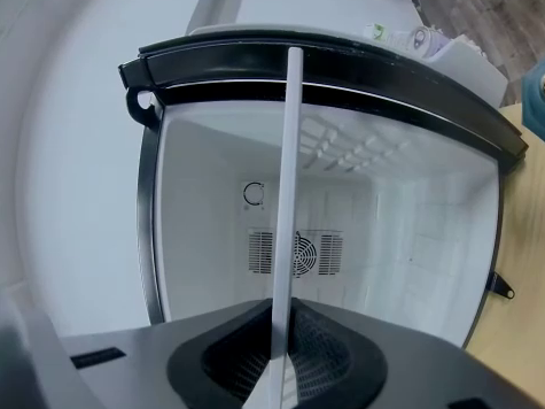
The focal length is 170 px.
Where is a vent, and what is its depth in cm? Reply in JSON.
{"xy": [261, 240], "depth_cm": 34.6}
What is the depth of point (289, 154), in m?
0.088
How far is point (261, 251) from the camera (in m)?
0.349
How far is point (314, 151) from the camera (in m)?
0.214
